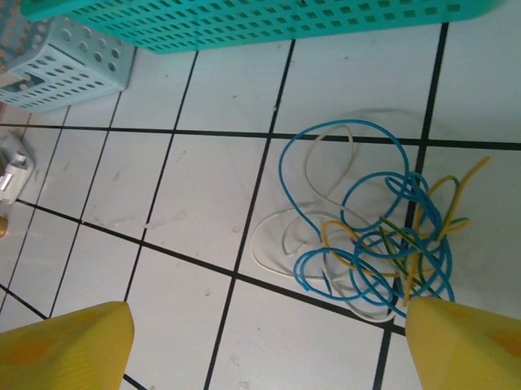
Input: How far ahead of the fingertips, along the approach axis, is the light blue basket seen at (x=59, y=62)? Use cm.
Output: Roughly 24.1 cm.
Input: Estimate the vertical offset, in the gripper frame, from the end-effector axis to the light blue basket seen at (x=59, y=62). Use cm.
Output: 5.4 cm up.
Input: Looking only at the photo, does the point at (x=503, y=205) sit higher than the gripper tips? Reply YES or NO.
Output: YES.
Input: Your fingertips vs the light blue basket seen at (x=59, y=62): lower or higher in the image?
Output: Lower.
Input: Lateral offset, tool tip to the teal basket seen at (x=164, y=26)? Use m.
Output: 0.076 m to the left.
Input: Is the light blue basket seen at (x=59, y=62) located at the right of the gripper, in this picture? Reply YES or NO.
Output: NO.
